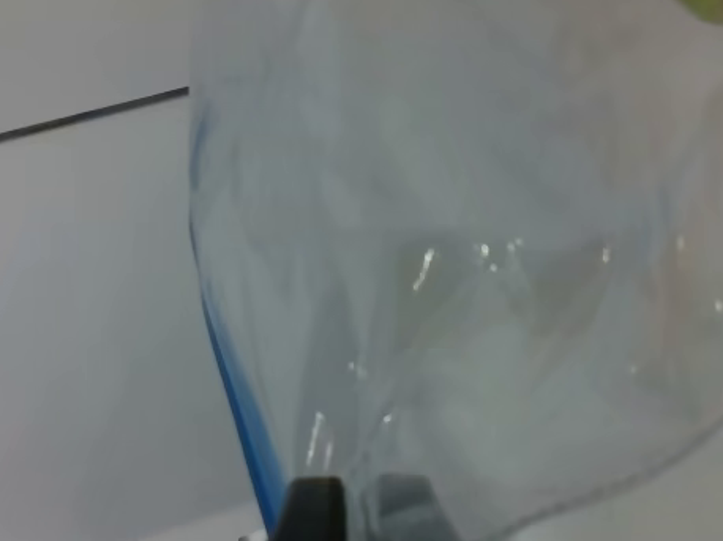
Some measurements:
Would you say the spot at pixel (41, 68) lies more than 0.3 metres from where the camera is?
Yes

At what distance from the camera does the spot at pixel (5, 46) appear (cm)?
49.6 centimetres

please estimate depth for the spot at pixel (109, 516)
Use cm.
62.7 centimetres

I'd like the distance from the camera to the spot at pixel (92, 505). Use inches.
24.4 inches

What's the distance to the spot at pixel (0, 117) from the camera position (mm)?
513 millimetres

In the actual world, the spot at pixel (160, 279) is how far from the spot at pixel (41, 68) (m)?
0.135 metres

